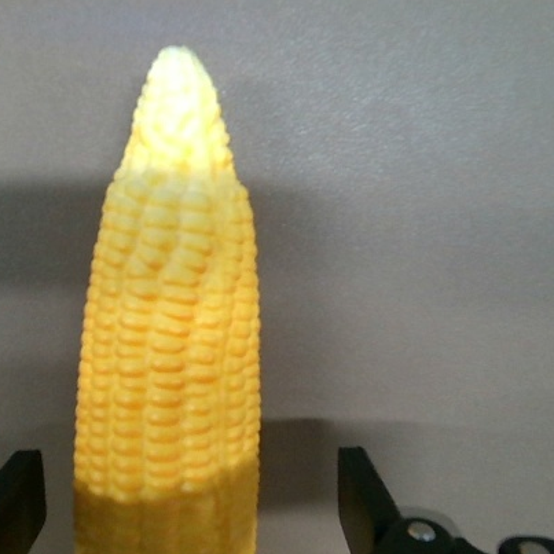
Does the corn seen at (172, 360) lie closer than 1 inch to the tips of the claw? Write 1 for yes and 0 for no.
0
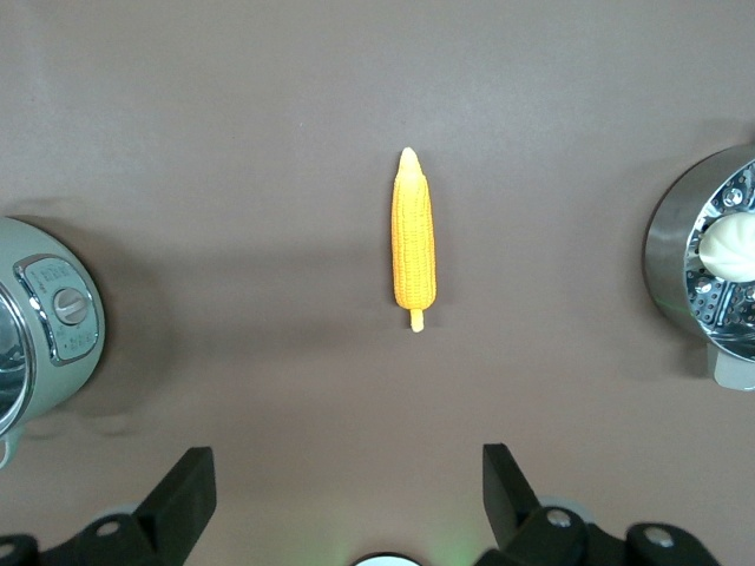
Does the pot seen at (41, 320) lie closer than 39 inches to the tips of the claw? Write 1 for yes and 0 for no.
1
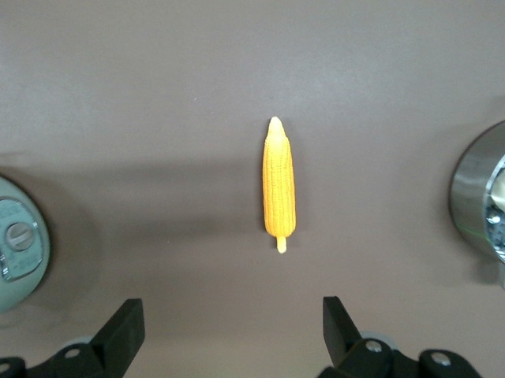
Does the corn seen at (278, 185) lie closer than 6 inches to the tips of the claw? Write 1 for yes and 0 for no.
0
